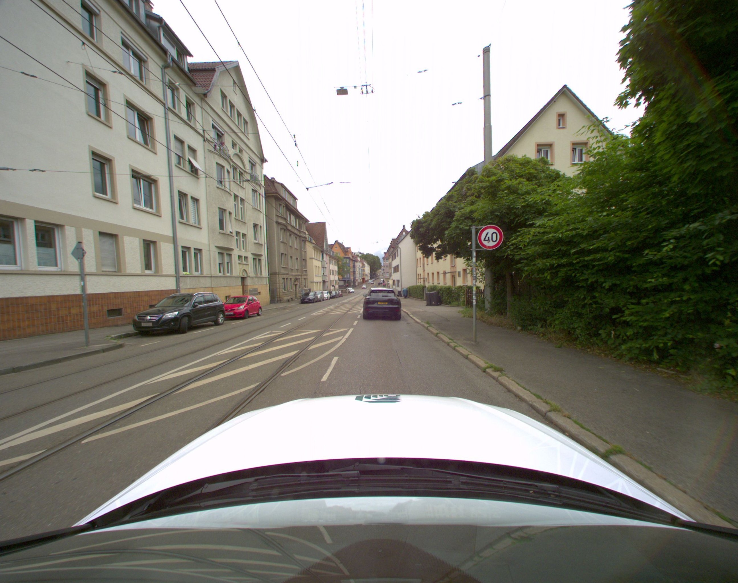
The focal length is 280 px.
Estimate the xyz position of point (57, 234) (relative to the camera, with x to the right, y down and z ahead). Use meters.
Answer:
(-11.96, -2.06, 10.43)

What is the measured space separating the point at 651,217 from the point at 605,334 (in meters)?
2.38

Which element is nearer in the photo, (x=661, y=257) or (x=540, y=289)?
(x=661, y=257)

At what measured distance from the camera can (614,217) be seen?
4.10m

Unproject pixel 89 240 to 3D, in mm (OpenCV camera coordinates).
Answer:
(-11707, -2008, 11344)

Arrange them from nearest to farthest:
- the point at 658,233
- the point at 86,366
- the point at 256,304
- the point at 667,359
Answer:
the point at 658,233
the point at 667,359
the point at 86,366
the point at 256,304

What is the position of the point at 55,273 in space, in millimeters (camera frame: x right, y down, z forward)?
(-11587, -586, 10051)

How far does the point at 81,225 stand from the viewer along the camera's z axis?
11.1 m

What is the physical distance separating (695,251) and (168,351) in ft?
34.9

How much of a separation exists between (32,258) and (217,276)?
11.1 metres

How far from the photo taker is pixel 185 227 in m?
17.3

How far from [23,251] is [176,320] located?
5.08 metres

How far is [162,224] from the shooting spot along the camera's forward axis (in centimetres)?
1531

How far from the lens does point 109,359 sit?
696 centimetres

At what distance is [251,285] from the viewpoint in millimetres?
25984

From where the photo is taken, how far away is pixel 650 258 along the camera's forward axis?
366 cm

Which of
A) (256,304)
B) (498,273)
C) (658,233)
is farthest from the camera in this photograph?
(256,304)

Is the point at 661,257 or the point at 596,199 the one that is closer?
the point at 661,257

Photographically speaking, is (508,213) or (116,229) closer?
(508,213)

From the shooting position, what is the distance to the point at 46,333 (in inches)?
385

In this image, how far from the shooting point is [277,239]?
34.9m

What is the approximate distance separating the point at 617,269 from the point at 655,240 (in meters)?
1.21

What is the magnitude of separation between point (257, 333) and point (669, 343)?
35.3 feet
